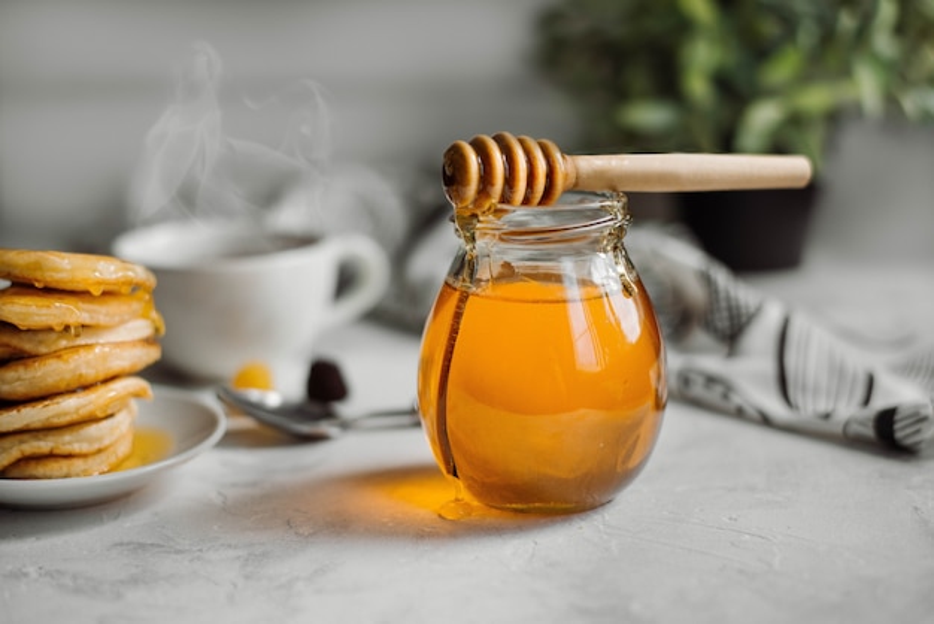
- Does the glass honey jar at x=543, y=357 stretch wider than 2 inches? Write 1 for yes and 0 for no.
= 1
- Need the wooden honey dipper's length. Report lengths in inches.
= 5.4
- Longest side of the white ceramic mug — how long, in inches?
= 5.4
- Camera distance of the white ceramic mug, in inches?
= 32.3
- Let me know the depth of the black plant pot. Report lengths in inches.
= 41.2
